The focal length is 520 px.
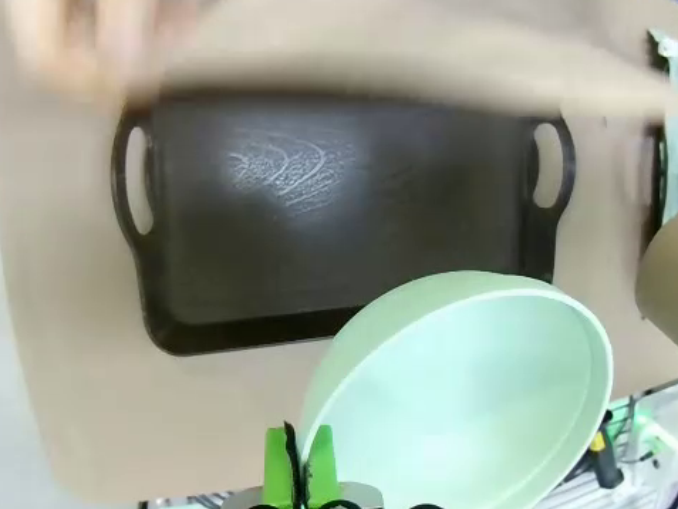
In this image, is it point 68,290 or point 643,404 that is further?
point 643,404

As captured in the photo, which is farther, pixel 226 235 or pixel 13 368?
pixel 13 368

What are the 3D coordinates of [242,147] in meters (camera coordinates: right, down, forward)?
(-0.079, -0.088, 0.413)

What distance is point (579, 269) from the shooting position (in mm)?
541

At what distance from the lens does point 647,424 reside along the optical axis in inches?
32.48

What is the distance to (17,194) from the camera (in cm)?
36.8

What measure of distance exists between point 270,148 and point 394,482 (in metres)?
0.304

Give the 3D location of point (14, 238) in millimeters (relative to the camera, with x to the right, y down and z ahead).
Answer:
(-271, -17, 374)

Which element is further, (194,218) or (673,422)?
(673,422)

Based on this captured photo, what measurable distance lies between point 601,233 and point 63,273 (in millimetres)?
556

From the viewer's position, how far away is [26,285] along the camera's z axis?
1.254ft

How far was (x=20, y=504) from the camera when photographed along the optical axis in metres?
1.238

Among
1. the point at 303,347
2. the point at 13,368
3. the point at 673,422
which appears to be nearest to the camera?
the point at 303,347

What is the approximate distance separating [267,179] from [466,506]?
0.306m

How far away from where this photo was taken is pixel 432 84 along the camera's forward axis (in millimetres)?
449

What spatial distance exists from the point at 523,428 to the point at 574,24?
474mm

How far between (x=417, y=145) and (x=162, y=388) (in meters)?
0.315

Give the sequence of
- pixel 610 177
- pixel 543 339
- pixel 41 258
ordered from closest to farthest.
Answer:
pixel 543 339 → pixel 41 258 → pixel 610 177

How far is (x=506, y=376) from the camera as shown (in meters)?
0.178

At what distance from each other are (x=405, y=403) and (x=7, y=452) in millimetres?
1522

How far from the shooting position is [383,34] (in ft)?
1.404

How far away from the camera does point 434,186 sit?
0.467 meters

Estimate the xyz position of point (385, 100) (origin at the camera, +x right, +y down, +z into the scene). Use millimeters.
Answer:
(41, -136, 439)
